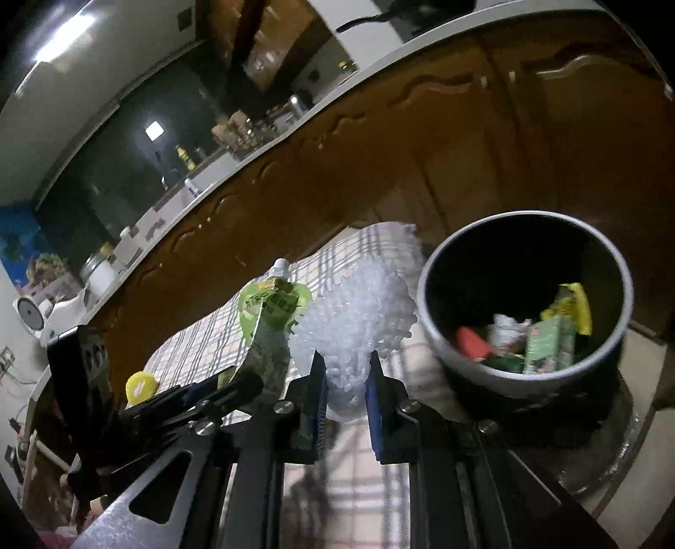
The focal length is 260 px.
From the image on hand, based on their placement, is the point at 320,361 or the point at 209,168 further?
the point at 209,168

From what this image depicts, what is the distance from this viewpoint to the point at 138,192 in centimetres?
150.9

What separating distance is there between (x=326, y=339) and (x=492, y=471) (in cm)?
10.1

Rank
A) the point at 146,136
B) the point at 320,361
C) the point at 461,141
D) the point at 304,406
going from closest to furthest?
the point at 304,406, the point at 320,361, the point at 461,141, the point at 146,136

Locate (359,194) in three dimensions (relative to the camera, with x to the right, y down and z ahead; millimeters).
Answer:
(80, -475, 1223)

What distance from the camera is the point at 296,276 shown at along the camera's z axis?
452 millimetres

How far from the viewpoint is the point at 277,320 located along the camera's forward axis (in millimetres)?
221

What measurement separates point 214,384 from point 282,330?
8.0 centimetres

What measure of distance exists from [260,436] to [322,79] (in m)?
2.07

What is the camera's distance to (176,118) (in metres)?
1.45

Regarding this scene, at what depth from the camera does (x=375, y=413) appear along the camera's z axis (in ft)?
0.27

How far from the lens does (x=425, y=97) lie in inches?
20.29

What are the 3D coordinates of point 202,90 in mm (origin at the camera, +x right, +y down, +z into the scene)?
(-1164, -1657, 1454)

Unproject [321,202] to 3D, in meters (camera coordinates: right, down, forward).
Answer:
(-0.139, -0.559, 1.588)

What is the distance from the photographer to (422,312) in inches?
8.24

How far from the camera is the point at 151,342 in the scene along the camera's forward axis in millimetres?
1358

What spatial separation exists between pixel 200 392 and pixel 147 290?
1.52 metres

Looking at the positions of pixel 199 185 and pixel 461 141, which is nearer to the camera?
pixel 461 141

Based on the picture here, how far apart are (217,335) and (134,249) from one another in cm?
171.7

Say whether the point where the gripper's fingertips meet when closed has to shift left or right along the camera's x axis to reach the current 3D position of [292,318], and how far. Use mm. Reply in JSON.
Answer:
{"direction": "left", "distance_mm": 46}

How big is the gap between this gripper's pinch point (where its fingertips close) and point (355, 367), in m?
0.01

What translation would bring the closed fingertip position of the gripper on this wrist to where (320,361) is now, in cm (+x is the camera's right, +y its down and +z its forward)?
(-1.2, -0.3, -0.6)

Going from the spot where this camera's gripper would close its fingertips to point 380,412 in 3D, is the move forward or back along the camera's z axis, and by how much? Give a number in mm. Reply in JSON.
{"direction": "back", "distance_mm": 48}

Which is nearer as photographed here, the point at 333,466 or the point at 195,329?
the point at 333,466

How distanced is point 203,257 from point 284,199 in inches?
23.57

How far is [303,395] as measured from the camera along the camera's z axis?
91mm

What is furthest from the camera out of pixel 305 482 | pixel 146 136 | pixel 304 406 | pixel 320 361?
pixel 146 136
